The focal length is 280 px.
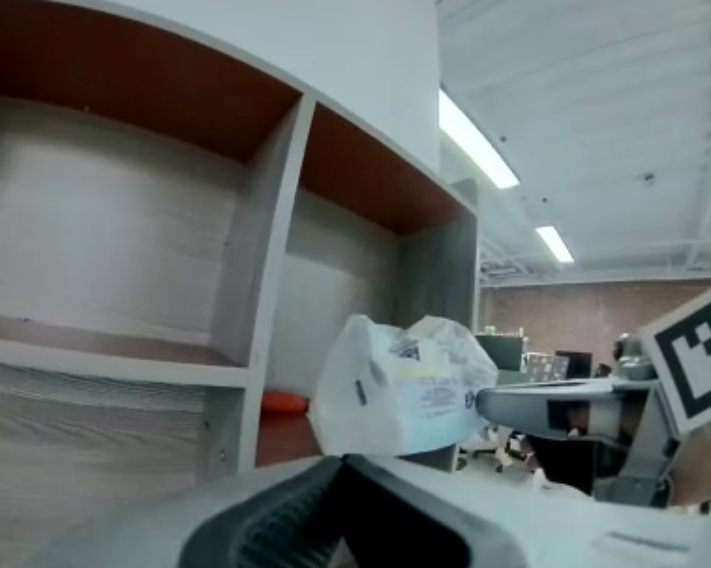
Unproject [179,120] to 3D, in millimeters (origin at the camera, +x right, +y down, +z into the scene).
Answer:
(-159, -156, 223)

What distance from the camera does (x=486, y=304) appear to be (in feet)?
17.686

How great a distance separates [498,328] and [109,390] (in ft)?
18.944

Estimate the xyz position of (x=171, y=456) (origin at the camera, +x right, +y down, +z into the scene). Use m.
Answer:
(-0.182, 0.165, 0.215)

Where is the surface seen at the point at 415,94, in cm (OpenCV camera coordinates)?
(11.9, -38.1, 51.9)

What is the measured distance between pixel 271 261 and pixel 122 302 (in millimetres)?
163

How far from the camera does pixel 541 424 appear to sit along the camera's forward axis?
0.158 meters

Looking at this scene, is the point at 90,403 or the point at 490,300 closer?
the point at 90,403

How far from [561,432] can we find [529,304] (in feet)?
18.160

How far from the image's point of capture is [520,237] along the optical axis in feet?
12.462

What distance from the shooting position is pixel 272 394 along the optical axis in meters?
0.278

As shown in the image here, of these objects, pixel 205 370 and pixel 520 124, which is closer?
pixel 205 370

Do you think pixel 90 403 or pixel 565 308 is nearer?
pixel 90 403

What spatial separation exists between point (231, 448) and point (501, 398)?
0.190 metres

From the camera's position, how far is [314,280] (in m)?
0.340

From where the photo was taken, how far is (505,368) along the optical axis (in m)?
2.157

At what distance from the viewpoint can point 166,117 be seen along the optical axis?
0.216 meters

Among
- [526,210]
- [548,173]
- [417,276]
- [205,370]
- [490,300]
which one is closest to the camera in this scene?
[205,370]

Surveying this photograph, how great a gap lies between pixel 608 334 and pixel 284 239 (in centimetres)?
541.4

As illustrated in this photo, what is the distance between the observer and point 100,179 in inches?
7.98

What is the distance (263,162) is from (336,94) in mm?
234

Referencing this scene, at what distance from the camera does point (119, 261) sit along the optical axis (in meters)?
0.211

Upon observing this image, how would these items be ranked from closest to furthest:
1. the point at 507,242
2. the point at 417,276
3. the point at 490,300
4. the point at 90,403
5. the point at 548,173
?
the point at 90,403 < the point at 417,276 < the point at 548,173 < the point at 507,242 < the point at 490,300
